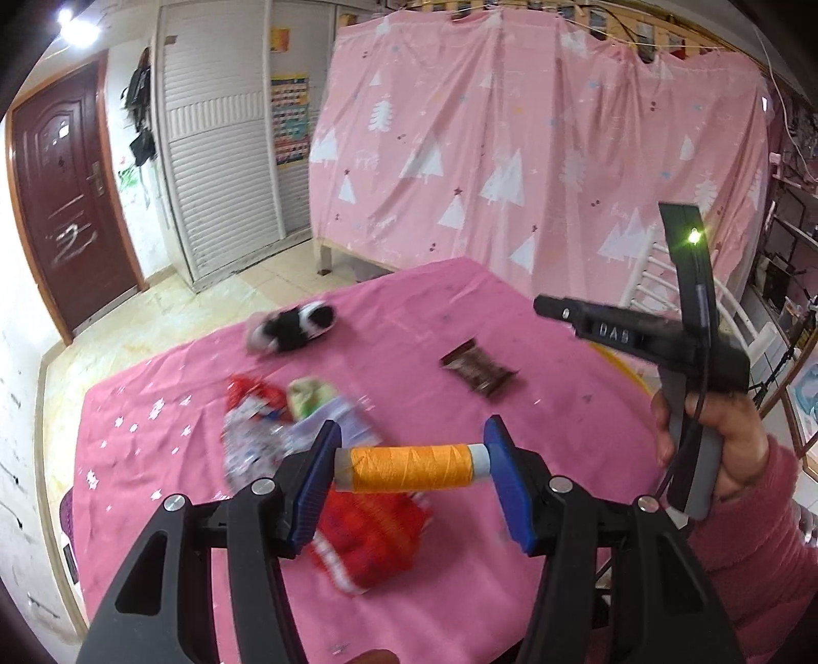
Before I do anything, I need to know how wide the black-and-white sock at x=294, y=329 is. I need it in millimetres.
approx. 41 millimetres
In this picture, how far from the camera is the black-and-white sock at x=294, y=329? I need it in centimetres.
approx. 28.5 centimetres
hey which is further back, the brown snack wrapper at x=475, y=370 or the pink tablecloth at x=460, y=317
the pink tablecloth
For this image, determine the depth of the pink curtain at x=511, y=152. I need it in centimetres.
approx. 96.2 centimetres
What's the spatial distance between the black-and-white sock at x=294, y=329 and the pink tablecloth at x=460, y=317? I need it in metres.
approx. 0.183 metres
